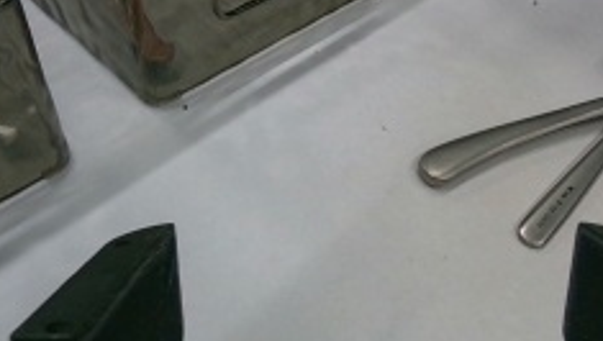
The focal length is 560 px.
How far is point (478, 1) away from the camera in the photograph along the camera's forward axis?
0.321 meters

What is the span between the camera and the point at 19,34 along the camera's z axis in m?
0.172

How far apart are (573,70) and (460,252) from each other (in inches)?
5.59

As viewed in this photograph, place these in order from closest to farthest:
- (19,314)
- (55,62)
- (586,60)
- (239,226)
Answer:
(19,314) < (239,226) < (55,62) < (586,60)

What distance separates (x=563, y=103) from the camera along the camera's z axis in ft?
0.904

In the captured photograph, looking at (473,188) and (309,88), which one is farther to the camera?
(309,88)

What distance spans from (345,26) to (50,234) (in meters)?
0.175

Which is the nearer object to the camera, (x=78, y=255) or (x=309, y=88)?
(x=78, y=255)

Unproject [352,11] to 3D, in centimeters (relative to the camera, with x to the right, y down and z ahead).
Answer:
(2.8, -8.4, 30.2)

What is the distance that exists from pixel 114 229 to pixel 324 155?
9.0 centimetres

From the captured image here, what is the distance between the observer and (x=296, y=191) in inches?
8.89

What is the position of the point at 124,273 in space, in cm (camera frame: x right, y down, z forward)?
(-2.5, 1.5, 8.0)

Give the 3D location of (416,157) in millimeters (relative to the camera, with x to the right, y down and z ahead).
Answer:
(51, -5, 244)

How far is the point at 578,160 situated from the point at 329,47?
0.130 metres

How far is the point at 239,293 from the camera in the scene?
0.195 m

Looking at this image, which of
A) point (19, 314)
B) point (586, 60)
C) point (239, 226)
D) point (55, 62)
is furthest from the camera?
point (586, 60)

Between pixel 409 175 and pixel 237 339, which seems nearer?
pixel 237 339

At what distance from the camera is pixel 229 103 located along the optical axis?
9.89 inches

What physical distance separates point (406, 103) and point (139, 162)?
0.123 meters

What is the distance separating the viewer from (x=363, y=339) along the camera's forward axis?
0.189 meters

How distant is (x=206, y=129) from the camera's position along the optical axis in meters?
0.241

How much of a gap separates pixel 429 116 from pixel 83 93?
154mm

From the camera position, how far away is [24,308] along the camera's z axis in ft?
0.605
